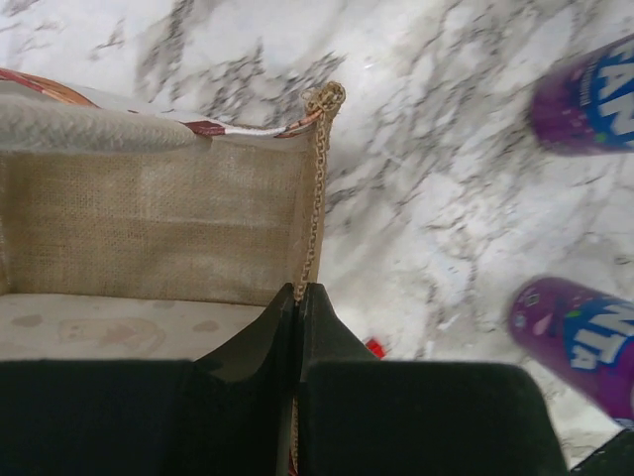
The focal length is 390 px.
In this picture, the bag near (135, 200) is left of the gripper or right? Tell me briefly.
My answer: left.
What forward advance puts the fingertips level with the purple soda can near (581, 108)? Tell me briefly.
Roughly 11.9 centimetres.
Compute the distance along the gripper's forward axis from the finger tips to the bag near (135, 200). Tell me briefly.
It's 9.8 centimetres.
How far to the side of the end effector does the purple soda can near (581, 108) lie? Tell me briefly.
For the purple soda can near (581, 108): 15.9 centimetres to the right.
